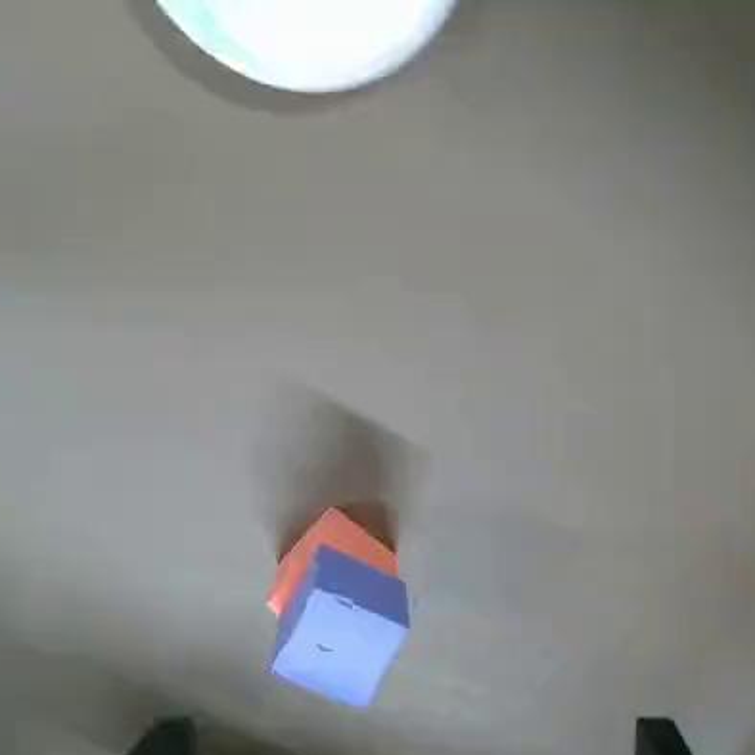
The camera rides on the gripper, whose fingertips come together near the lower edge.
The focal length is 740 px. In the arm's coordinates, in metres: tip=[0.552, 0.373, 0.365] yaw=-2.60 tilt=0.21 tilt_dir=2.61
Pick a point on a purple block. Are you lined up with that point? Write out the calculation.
Purple block: pixel (340, 623)
Spot straight below the gripper: (395, 386)
Gap right in the picture: about -0.037 m
Gap up in the picture: about -0.107 m
Picture right, in the arm's axes = (cos(yaw), sin(yaw)) = (cos(-2.60), sin(-2.60)) = (-0.857, -0.516)
Picture up, in the arm's axes = (-sin(yaw), cos(yaw)) = (0.516, -0.857)
Move = gap right * picture right + gap up * picture up = -0.037 * (-0.857, -0.516) + (-0.107) * (0.516, -0.857) = (-0.024, 0.111) m
New position = tip + move = (0.552, 0.373) + (-0.024, 0.111) = (0.528, 0.484) m
Distance to move = sqrt((-0.024)^2 + 0.111^2) = 0.114 m
Lined up (within 0.02 m)? 0.114 >= 0.02, so no
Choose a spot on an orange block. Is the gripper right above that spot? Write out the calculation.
Orange block: pixel (328, 547)
Spot straight below the gripper: (395, 386)
Gap right in the picture: about -0.045 m
Gap up in the picture: about -0.087 m
Picture right, in the arm's axes = (cos(yaw), sin(yaw)) = (cos(-2.60), sin(-2.60)) = (-0.857, -0.516)
Picture up, in the arm's axes = (-sin(yaw), cos(yaw)) = (0.516, -0.857)
Move = gap right * picture right + gap up * picture up = -0.045 * (-0.857, -0.516) + (-0.087) * (0.516, -0.857) = (-0.006, 0.098) m
New position = tip + move = (0.552, 0.373) + (-0.006, 0.098) = (0.546, 0.471) m
Distance to move = sqrt((-0.006)^2 + 0.098^2) = 0.098 m
Lined up (within 0.02 m)? 0.098 >= 0.02, so no
